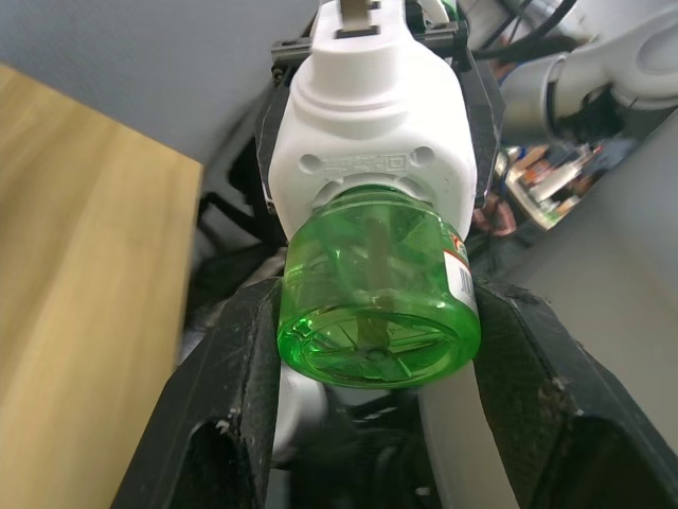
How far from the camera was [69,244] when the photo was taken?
0.340 m

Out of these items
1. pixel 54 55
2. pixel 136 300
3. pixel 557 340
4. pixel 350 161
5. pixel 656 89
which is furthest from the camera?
pixel 54 55

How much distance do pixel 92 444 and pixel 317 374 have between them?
24.2 cm

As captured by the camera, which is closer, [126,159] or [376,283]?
[376,283]

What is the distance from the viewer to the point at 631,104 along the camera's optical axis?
0.850ft

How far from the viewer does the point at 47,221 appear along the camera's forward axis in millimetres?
343

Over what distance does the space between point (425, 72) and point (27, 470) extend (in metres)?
0.295

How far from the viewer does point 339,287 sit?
77mm

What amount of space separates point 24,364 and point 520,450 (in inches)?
12.19

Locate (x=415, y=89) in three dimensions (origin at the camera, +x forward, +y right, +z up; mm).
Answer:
(91, 17, 36)

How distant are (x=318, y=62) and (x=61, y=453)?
0.928ft

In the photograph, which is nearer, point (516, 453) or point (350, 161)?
point (516, 453)

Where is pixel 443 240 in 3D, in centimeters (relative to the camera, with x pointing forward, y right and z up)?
(8.6, 2.2, 0.3)

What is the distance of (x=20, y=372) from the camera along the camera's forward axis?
0.263 meters

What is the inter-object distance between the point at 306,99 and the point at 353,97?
11 millimetres

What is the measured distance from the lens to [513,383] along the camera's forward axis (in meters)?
0.071

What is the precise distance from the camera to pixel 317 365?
0.307ft

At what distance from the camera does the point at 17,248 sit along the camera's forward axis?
1.024ft

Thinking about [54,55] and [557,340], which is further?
[54,55]

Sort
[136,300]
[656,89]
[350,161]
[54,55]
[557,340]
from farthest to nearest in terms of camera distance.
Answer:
1. [54,55]
2. [136,300]
3. [656,89]
4. [350,161]
5. [557,340]

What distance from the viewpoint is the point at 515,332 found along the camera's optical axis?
0.071 m

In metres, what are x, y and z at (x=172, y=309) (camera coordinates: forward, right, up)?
(0.365, -0.146, -0.049)

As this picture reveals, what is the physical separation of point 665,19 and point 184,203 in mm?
440
